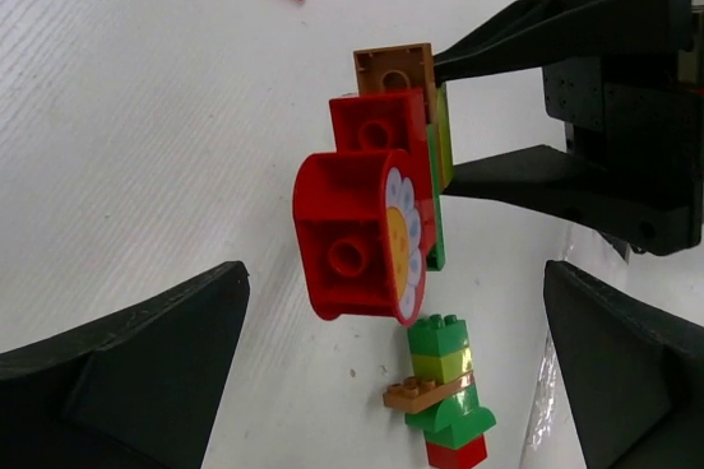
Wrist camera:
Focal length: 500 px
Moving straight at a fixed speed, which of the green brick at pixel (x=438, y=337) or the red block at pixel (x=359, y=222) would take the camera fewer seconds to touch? The red block
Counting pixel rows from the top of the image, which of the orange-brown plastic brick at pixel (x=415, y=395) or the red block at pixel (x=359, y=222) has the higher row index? The orange-brown plastic brick
